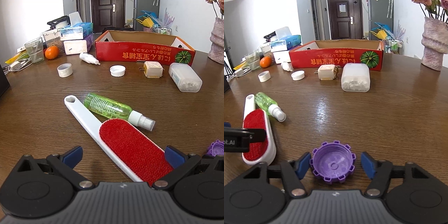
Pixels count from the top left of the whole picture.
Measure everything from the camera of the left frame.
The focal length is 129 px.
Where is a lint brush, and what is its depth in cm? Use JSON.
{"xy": [125, 143], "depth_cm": 16.7}
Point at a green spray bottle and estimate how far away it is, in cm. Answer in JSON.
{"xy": [107, 107], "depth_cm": 21.5}
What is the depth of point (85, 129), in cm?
19.9
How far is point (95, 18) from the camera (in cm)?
357.0
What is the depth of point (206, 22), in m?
0.802
